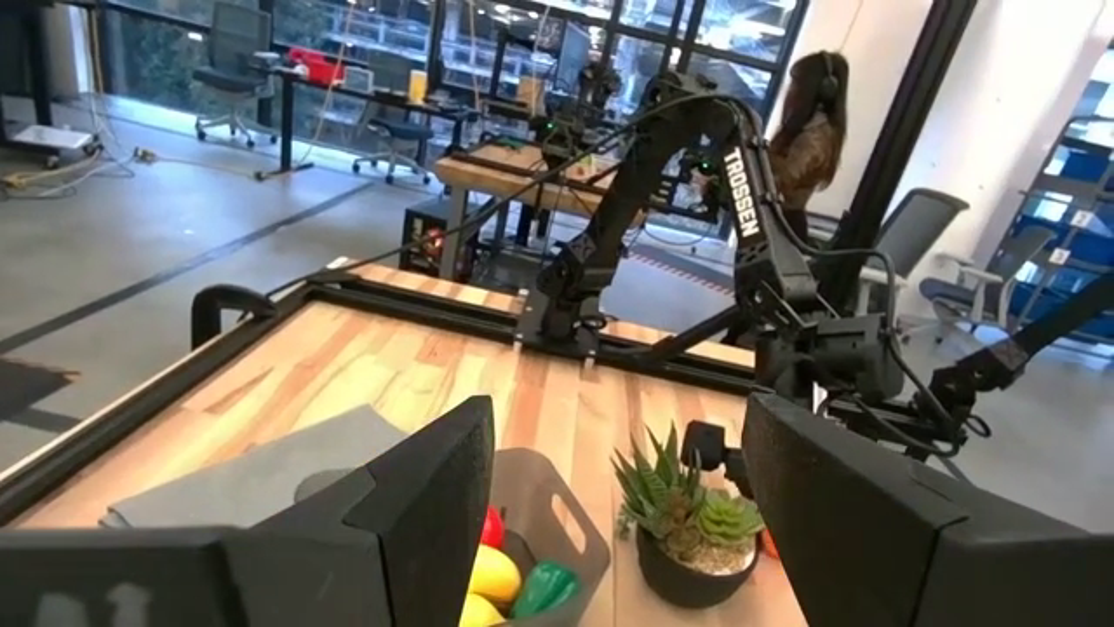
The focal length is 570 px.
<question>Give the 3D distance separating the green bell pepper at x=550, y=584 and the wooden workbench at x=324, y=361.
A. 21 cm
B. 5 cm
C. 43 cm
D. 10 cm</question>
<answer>C</answer>
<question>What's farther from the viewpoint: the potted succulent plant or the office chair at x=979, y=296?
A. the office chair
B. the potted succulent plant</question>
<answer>A</answer>
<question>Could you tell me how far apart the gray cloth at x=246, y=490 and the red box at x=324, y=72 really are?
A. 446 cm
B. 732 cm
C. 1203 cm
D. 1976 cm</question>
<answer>A</answer>
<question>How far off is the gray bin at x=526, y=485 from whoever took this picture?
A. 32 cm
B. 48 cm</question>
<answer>B</answer>
